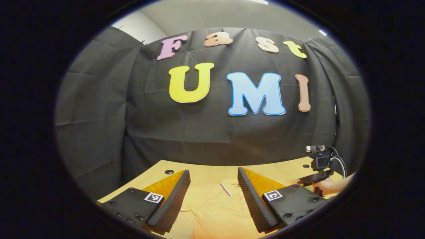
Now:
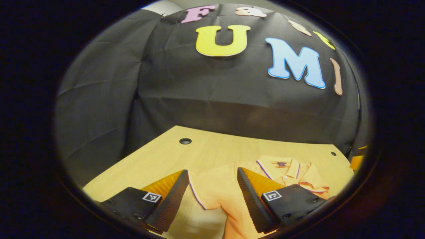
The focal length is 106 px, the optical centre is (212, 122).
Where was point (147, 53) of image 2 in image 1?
[131, 94]
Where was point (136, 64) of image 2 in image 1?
[123, 103]
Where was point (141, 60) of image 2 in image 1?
[126, 99]
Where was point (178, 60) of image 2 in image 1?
[157, 105]
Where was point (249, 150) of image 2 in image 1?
[216, 177]
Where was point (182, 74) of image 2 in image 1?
[161, 119]
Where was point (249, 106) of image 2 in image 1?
[214, 143]
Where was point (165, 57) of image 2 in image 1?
[146, 101]
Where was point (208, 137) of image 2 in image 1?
[186, 169]
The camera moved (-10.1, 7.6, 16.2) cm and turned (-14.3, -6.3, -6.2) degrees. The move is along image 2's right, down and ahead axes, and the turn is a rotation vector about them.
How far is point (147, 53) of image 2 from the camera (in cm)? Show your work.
Match in image 1: (131, 94)
Lens distortion: too large to triangulate
Depth ≈ 54.7 cm
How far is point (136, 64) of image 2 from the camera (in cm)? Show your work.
Match in image 1: (123, 103)
Lens distortion: too large to triangulate
Depth ≈ 56.0 cm
